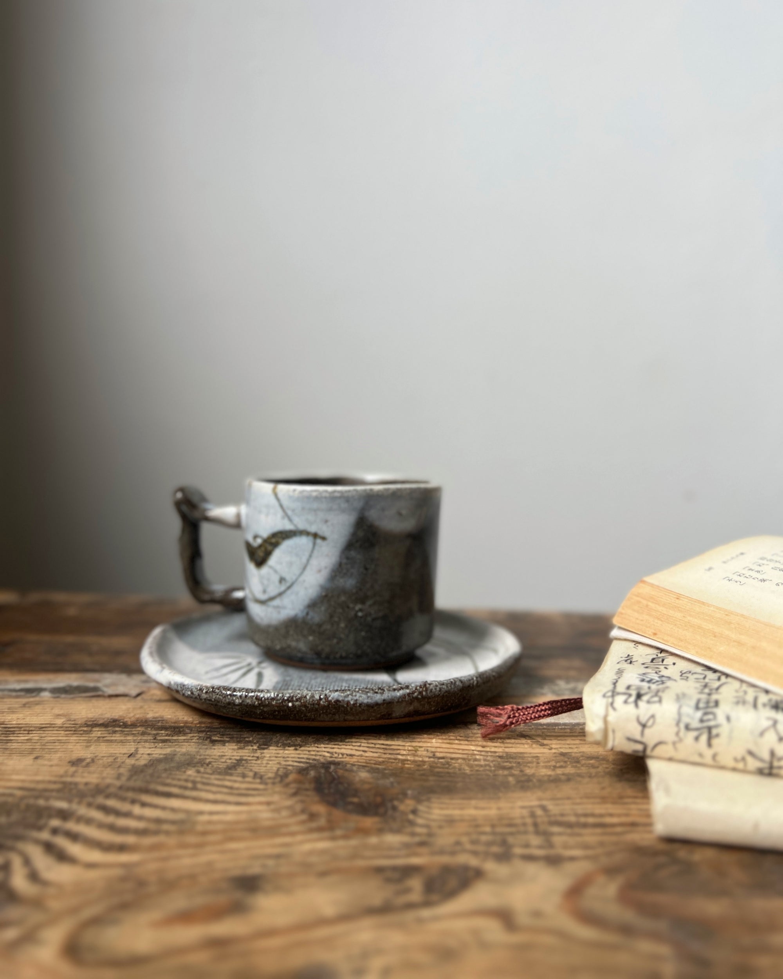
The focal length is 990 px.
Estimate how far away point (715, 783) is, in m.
0.30
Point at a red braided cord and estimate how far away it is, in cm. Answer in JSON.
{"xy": [522, 714], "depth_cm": 35.4}
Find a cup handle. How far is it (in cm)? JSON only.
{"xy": [193, 545], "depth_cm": 45.2}
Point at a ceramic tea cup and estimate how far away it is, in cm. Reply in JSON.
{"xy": [327, 566], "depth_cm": 38.5}
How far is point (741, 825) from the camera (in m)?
0.29
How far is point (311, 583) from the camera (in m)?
0.39
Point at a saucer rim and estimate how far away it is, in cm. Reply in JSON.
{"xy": [334, 697], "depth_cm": 34.8}
